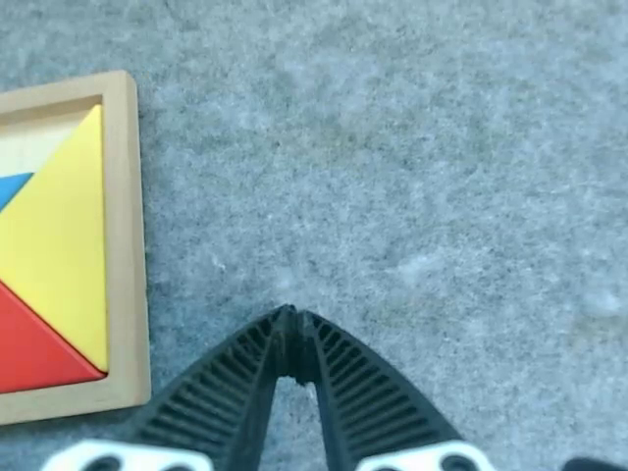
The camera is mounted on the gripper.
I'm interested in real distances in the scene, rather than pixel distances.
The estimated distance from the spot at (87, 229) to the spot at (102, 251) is 10 mm.
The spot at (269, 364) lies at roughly 104 mm from the camera.
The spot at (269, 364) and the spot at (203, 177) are 83 mm apart.
